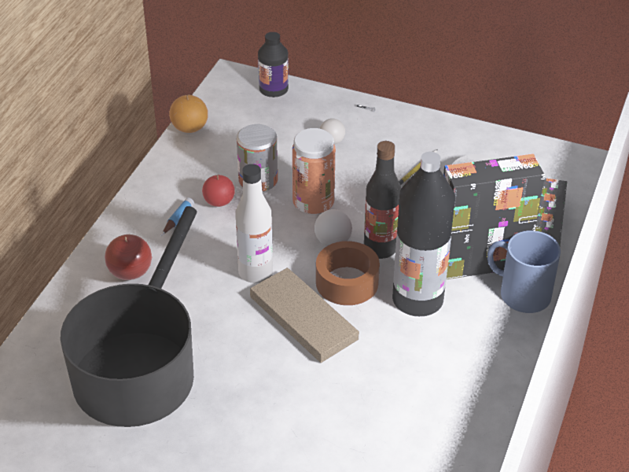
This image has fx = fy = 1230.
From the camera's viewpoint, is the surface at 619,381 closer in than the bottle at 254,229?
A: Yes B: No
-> B: No
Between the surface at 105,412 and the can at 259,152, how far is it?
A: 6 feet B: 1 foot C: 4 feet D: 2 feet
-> D: 2 feet
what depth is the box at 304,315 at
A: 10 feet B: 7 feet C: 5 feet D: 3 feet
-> B: 7 feet
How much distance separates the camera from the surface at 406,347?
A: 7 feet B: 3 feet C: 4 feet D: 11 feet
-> A: 7 feet
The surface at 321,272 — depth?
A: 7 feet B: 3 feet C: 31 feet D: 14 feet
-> A: 7 feet
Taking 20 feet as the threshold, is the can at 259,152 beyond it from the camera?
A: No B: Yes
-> A: No
